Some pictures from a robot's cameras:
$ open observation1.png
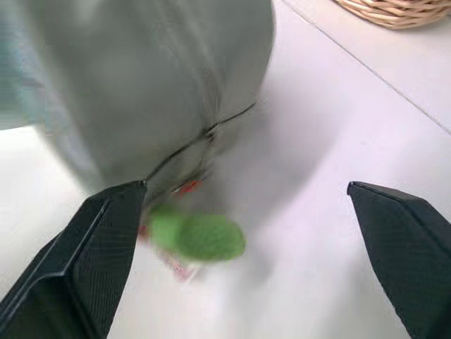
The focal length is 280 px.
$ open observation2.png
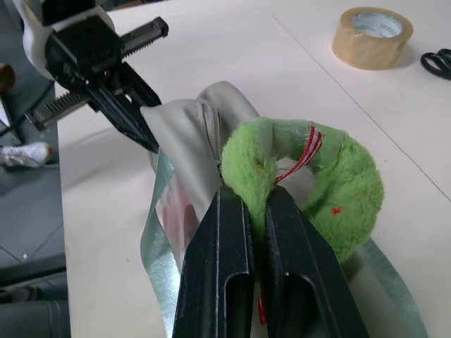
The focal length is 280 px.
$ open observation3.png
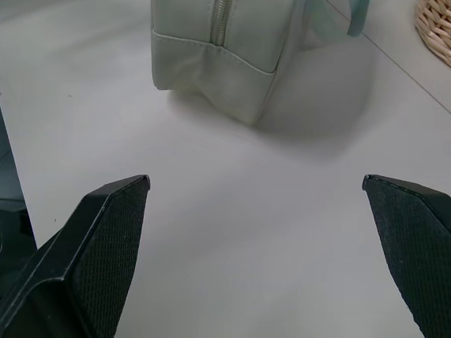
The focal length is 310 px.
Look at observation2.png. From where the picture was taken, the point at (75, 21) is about 18.1 centimeters away.
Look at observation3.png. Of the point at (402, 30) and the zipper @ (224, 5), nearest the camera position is the zipper @ (224, 5).
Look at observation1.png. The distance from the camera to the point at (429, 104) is 27.0 centimeters.
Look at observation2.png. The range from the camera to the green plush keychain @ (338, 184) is 9.6 centimeters.
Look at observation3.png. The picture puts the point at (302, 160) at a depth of 26.0 centimeters.
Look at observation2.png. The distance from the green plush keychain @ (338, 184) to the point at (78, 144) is 33.2 centimeters.
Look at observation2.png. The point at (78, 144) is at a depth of 34.4 centimeters.
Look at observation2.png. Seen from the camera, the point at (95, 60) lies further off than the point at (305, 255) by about 11.6 centimeters.
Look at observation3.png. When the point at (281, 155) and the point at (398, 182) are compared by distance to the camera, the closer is the point at (398, 182).
